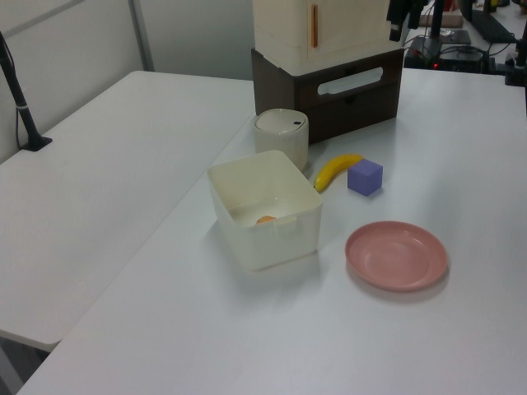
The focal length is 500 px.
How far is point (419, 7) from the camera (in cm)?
106.3
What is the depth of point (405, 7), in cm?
101.9
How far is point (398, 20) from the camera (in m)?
0.992
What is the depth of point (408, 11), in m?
1.002
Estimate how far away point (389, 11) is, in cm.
99.1
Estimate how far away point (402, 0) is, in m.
0.969
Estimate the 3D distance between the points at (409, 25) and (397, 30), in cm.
10.1
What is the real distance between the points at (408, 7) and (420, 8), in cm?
8.0
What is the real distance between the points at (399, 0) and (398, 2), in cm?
0.7
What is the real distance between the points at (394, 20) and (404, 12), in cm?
3.1
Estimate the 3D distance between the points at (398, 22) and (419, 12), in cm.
11.5
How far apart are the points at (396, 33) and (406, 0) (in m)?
0.064
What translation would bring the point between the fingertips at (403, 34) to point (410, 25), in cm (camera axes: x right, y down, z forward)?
2.2, -2.7, 2.6
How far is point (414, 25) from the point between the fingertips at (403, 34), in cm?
4.3
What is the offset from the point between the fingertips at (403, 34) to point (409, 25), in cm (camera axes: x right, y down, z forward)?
2.0, -2.8, 2.6
